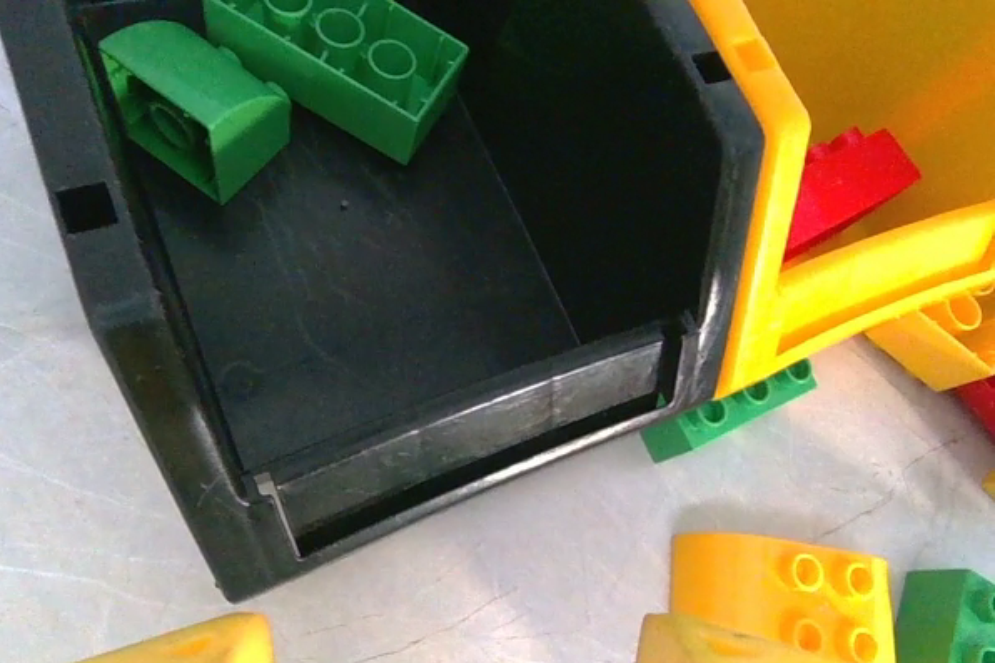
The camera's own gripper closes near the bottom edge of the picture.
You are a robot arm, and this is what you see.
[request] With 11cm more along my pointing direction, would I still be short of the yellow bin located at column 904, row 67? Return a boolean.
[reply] True
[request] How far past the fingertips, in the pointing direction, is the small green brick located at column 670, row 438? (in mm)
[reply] 87mm
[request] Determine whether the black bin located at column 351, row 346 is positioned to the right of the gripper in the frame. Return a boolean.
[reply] False
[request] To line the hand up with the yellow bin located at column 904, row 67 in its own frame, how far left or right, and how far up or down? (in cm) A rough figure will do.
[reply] Right: 14cm, up: 8cm
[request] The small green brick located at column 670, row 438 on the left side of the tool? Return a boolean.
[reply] False
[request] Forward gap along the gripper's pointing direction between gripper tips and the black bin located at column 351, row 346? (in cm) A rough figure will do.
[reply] 9cm
